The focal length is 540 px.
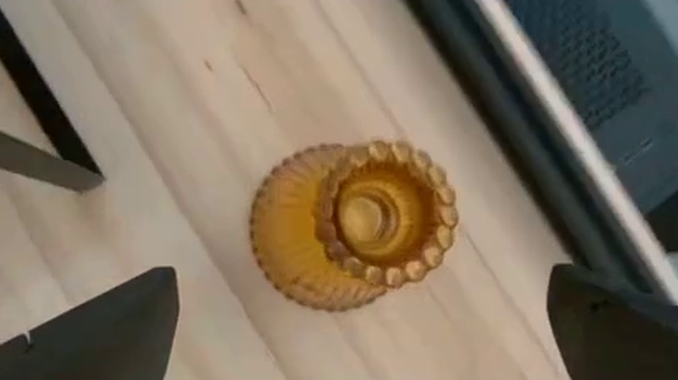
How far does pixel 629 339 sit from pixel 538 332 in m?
0.165

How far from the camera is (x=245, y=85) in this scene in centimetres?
23.1

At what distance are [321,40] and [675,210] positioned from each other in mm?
376

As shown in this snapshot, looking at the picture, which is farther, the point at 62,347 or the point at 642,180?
the point at 642,180

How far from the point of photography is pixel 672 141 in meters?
0.450

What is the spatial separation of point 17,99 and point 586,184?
0.240m

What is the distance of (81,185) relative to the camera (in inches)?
7.95

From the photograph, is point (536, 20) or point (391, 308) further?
point (536, 20)

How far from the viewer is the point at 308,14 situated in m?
0.239

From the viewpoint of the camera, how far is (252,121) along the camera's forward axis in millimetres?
229

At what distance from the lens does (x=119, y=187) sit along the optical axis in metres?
0.216

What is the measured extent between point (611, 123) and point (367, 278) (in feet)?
1.240

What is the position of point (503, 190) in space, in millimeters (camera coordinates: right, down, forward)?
(74, 0, 245)

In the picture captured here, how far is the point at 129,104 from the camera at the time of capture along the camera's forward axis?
221 millimetres

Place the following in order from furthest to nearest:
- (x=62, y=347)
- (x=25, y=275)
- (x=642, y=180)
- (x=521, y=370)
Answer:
(x=642, y=180) > (x=521, y=370) > (x=25, y=275) > (x=62, y=347)

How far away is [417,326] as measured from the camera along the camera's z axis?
23.1 centimetres

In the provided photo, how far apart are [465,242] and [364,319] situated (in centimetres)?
5.6

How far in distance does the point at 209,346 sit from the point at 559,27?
0.381 m

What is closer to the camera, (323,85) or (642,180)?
(323,85)

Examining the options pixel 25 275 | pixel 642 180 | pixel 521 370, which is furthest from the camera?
pixel 642 180

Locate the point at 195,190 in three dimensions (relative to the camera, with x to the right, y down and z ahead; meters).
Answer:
(-0.060, 0.000, 0.221)

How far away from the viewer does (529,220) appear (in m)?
0.245

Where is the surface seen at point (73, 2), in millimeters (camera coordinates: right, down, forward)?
(-112, -79, 222)
